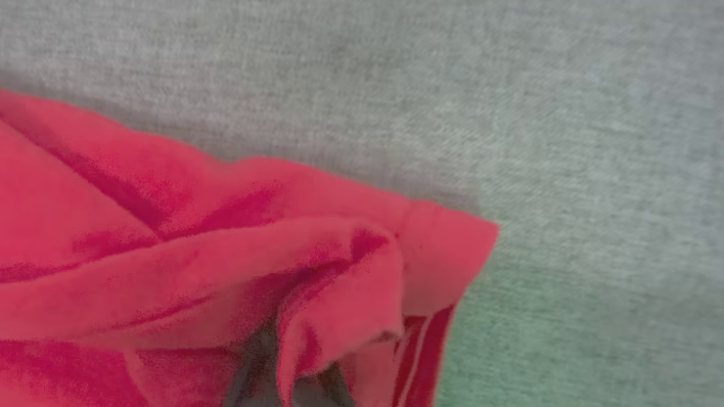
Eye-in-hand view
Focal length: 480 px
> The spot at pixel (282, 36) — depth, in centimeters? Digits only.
11.6
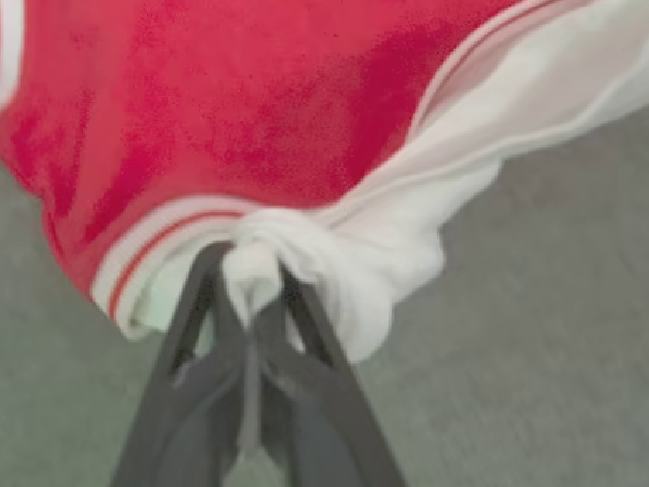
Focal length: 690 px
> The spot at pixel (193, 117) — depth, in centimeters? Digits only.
19.2
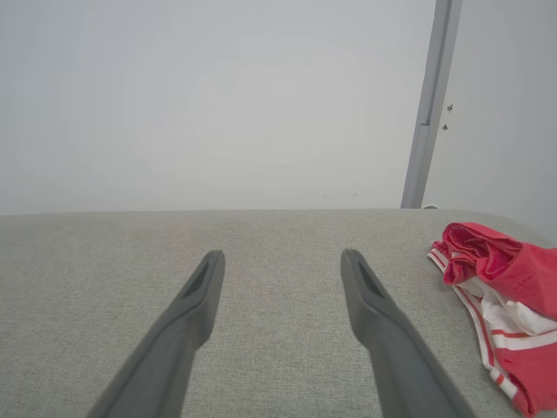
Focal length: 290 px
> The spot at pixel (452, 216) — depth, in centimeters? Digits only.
43.5
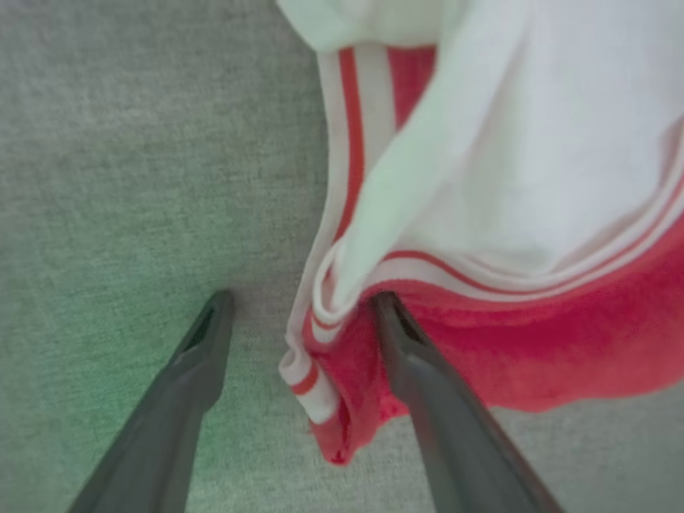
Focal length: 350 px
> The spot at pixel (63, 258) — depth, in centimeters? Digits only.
8.4
